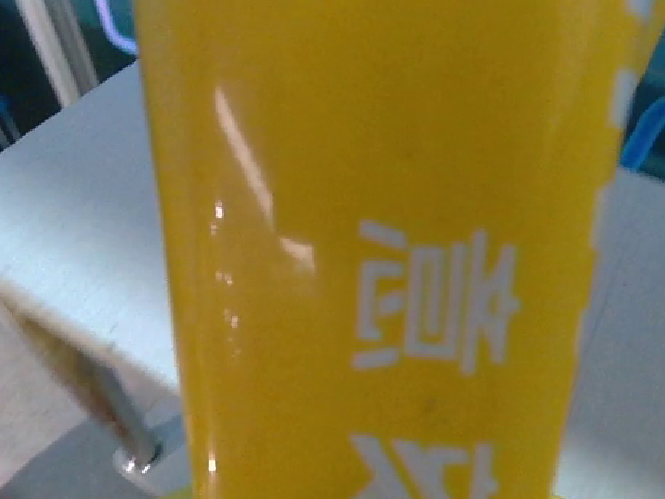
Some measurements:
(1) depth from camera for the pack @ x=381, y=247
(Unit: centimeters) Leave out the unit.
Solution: 5.0
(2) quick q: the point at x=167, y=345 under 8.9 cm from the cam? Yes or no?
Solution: no
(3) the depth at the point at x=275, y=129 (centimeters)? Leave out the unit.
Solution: 4.9
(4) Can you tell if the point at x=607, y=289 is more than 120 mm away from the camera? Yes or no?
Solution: yes
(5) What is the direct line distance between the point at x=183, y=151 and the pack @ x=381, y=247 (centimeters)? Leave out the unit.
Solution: 2.0
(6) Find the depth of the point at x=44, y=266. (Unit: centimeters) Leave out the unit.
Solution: 22.2
